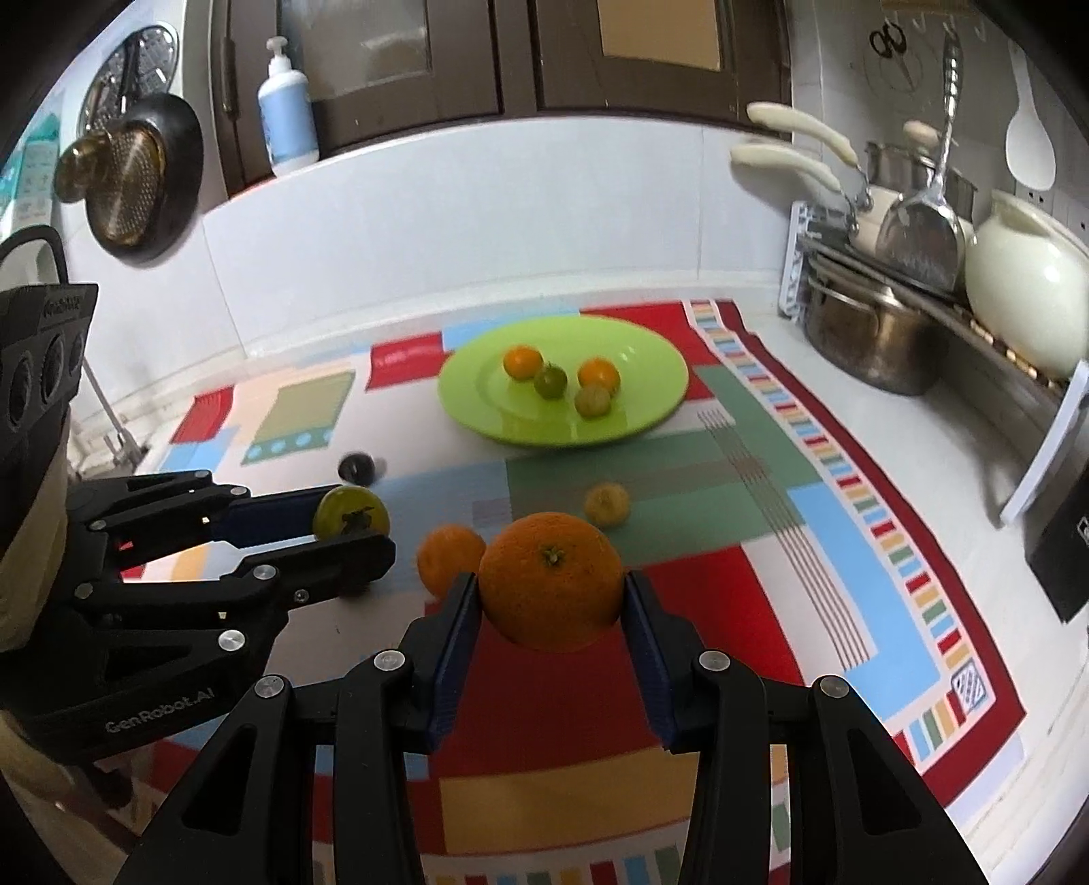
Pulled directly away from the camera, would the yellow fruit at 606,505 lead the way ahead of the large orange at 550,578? yes
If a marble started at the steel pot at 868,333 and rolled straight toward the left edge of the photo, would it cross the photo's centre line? yes
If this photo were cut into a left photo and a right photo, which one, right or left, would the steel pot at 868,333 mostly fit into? right
